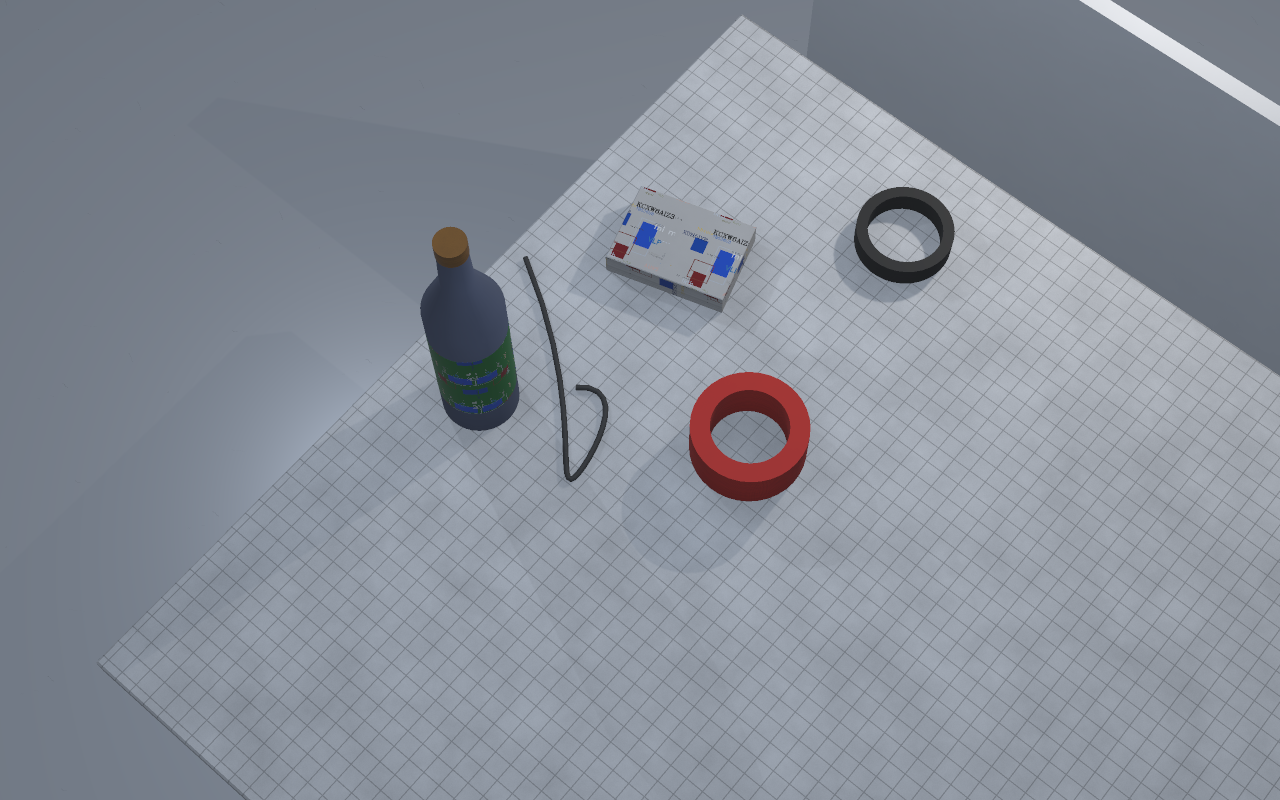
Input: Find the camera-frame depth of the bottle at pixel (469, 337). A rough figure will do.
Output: 5 feet.
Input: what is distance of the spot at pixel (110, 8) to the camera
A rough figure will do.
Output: 9 feet.
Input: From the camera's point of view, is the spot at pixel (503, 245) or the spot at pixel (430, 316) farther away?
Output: The spot at pixel (503, 245).
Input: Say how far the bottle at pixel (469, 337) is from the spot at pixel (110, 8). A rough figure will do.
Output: 5 feet.
